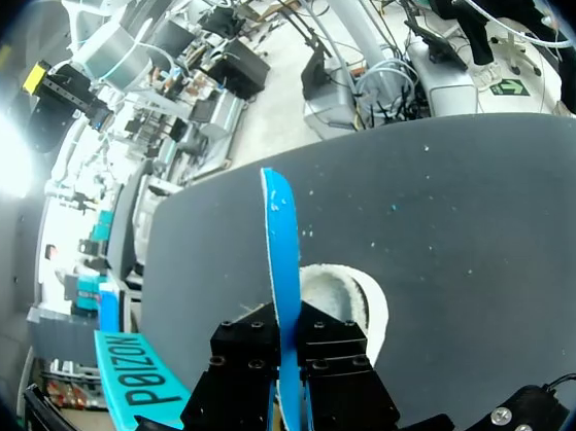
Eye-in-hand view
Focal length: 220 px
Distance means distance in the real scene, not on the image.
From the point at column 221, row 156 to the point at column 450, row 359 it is 189.9 centimeters.
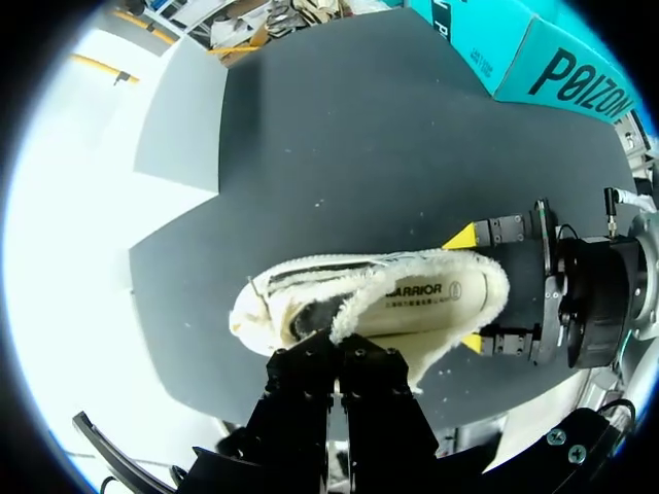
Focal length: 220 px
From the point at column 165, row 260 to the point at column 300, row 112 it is 33.2 centimeters.
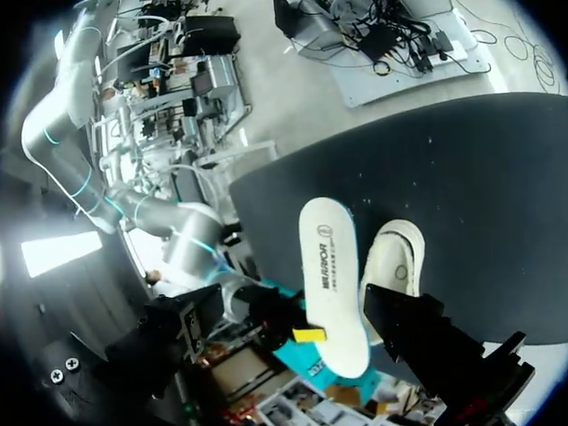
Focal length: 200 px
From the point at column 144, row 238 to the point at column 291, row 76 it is 432.0 centimeters.
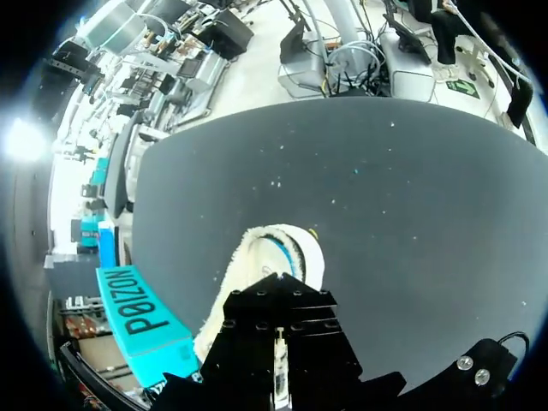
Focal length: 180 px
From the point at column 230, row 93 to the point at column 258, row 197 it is 160.8 centimeters.
